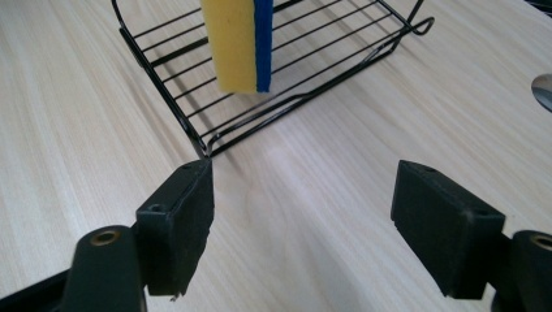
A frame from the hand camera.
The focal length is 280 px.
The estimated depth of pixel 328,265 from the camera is 18.0 cm.
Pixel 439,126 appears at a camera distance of 23.1 cm.
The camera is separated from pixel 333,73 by 25.1 cm.
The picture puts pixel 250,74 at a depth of 17.5 cm.
